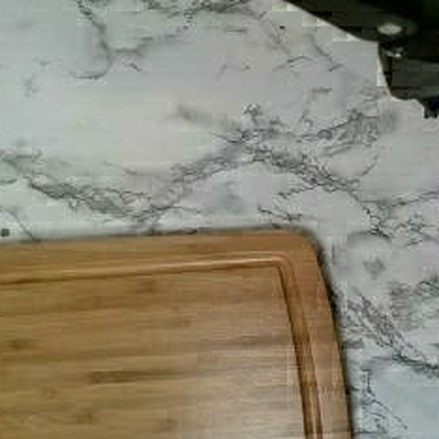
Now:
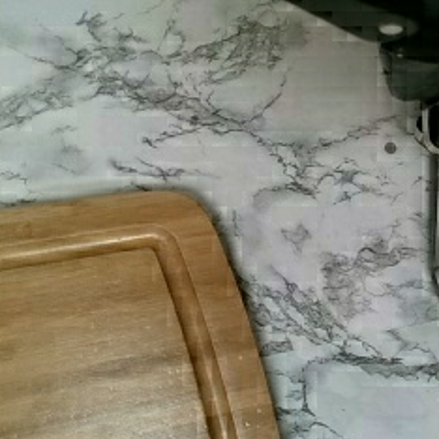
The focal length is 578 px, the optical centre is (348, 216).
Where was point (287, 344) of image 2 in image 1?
[360, 343]
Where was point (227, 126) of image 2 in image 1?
[334, 186]
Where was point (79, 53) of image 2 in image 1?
[244, 133]
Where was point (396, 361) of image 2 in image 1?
[438, 367]
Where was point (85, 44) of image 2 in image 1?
[248, 126]
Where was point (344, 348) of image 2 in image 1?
[400, 351]
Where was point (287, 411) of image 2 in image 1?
[356, 389]
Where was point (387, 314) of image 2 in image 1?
[435, 331]
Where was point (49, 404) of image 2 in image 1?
[206, 359]
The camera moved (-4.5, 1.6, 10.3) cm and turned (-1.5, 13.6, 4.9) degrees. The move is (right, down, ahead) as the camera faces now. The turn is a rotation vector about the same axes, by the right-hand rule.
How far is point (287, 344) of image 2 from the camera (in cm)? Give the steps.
In image 1: (360, 343)
Lens distortion: small
With the camera's turn undone = (360, 343) rotated by (1.5, -13.6, -4.9) degrees = (232, 334)
Parallax in x = 232 - 287 = -55 px
Pixels from centre = 232 - 348 = -116 px
Depth = (focal length * move right - pixels from centre * move ahead) / parallax = (578 * (-4.5) - (-116) * 10.3) / (-55) = (-2601 - (-1194.8)) / (-55) = -1406.2 / (-55) = 25.6 cm
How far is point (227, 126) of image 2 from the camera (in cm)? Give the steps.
In image 1: (334, 186)
Lens distortion: small
With the camera's turn undone = (334, 186) rotated by (1.5, -13.6, -4.9) degrees = (190, 177)
Parallax in y = 177 - 126 = 51 px
Pixels from centre = 177 - 216 = -39 px
Depth = (focal length * move down - pixels from centre * move ahead) / parallax = (578 * 1.6 - (-39) * 10.3) / 51 = (924.8 - (-401.7)) / 51 = 1326.5 / 51 = 26.0 cm
